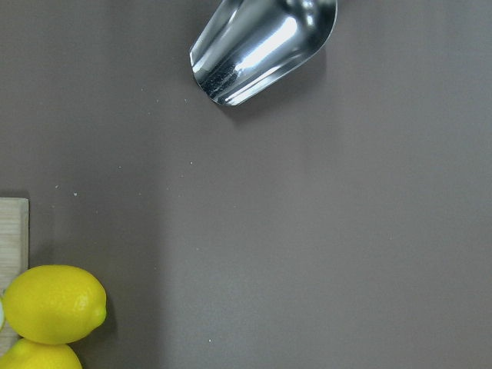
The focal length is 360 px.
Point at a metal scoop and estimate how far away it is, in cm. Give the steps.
Position in the image: (254, 41)
Opposite edges: (190, 52), (315, 52)
Span in the image = 315 - 190 = 125 px
Actual span ~ 11.7 cm
Depth = focal length * actual span / span in the image = 360 * 11.7 / 125 = 33.7 cm
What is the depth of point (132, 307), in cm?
35.7
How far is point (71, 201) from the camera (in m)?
0.35
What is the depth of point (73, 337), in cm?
30.6
